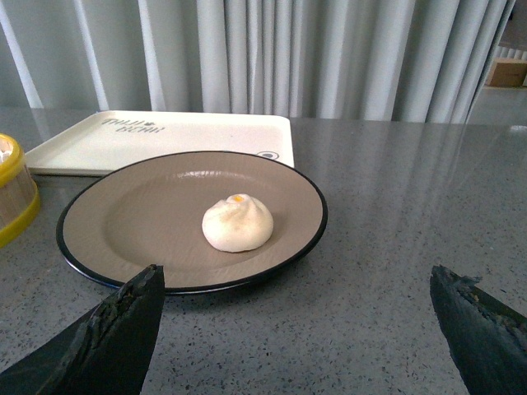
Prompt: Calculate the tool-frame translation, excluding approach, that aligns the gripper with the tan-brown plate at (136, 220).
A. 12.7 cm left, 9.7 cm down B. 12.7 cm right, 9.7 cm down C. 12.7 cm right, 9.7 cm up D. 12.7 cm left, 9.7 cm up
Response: A.

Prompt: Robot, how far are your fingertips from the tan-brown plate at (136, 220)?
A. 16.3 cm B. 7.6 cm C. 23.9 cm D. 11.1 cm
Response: C.

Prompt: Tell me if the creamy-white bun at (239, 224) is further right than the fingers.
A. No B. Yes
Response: A.

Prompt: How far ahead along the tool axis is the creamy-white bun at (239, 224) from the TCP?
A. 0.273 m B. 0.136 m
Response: B.

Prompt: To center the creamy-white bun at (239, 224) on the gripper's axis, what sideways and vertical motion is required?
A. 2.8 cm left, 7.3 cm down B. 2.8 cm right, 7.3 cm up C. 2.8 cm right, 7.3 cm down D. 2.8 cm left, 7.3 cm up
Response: A.

